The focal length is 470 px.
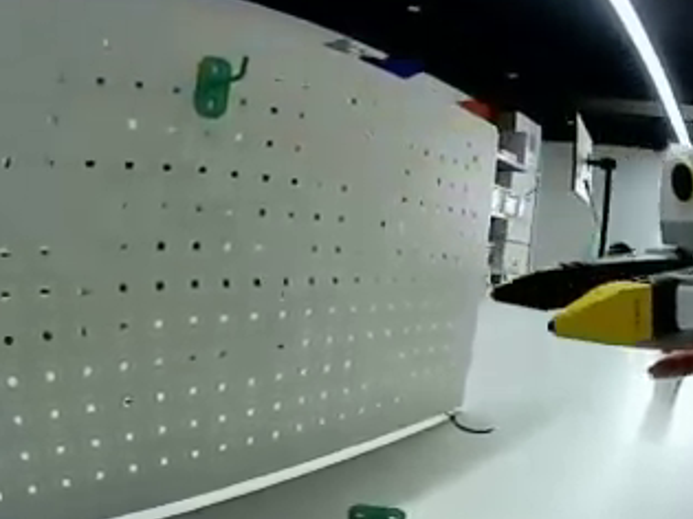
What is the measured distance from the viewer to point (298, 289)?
36.8 centimetres

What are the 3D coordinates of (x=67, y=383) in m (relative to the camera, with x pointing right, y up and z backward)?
(-0.177, -0.071, -0.248)

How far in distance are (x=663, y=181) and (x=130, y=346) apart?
1.181 feet

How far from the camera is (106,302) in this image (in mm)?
264

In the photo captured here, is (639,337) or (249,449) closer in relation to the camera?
(639,337)

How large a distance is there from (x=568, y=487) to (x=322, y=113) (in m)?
0.420

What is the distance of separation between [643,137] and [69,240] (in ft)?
19.276

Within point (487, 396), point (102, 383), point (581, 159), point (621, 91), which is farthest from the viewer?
point (621, 91)

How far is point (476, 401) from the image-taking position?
2.055ft

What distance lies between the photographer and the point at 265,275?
1.133 feet

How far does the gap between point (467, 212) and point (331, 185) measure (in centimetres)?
20.5

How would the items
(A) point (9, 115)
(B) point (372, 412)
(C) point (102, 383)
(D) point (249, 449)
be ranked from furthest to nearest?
1. (B) point (372, 412)
2. (D) point (249, 449)
3. (C) point (102, 383)
4. (A) point (9, 115)

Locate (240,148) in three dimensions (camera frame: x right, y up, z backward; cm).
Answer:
(-7.3, 8.0, -31.8)

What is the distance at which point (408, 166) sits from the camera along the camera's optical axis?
0.440 metres

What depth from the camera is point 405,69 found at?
3.860 meters

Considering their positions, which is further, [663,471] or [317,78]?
[663,471]

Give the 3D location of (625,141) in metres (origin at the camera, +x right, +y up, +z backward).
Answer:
(3.309, 1.565, -4.775)

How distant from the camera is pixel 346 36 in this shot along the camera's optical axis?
3495 millimetres

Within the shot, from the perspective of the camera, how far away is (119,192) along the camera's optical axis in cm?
26.3

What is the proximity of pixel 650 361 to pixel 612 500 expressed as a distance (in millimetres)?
797

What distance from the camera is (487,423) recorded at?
548 mm

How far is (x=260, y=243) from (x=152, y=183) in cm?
9.4

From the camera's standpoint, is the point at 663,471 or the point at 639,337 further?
the point at 663,471
